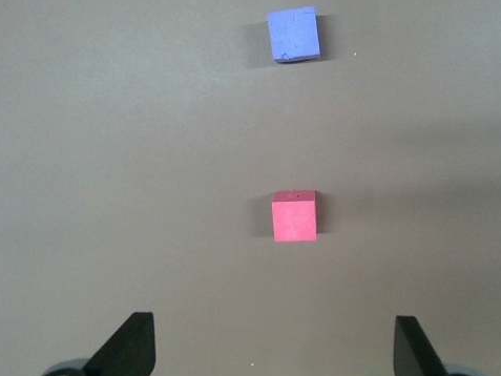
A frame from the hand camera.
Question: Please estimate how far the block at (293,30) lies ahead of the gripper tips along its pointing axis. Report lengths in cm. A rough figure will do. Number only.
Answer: 38

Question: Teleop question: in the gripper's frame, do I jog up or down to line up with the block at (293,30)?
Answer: up

